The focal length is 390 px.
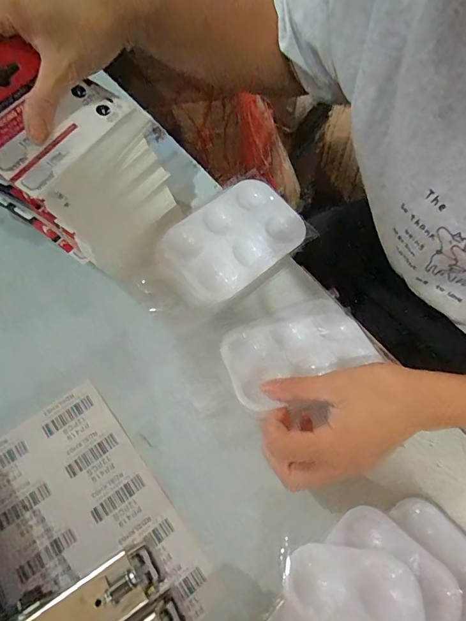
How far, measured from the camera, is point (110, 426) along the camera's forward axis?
0.326 meters

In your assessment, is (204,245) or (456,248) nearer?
(456,248)

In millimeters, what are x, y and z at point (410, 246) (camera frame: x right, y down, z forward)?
(138, -50, 302)

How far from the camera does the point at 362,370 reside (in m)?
0.277

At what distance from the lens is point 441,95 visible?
0.237 m

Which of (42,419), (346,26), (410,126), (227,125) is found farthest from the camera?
(227,125)

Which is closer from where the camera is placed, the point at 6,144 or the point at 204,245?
the point at 6,144

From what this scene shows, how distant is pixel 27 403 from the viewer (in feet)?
1.092

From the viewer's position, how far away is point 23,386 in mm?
341

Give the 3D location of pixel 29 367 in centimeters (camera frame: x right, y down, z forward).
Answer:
(-18.3, 5.2, 35.1)

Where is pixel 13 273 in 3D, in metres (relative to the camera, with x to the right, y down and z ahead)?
(-0.222, -0.037, 0.393)

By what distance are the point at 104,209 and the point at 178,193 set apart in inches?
5.48

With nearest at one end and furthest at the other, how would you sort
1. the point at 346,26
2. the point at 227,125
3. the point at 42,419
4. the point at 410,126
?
the point at 410,126 → the point at 346,26 → the point at 42,419 → the point at 227,125

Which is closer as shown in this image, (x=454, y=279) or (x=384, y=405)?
(x=384, y=405)

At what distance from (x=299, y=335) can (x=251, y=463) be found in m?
0.115

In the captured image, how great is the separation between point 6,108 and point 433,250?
1.043ft

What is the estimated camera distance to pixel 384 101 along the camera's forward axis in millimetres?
281

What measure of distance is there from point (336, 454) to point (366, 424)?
0.092ft

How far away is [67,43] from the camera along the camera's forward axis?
0.861 feet

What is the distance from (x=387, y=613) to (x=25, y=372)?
0.330 metres

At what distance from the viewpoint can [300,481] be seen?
270mm

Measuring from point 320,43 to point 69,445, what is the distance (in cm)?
37.1

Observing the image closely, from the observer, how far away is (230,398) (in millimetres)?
331
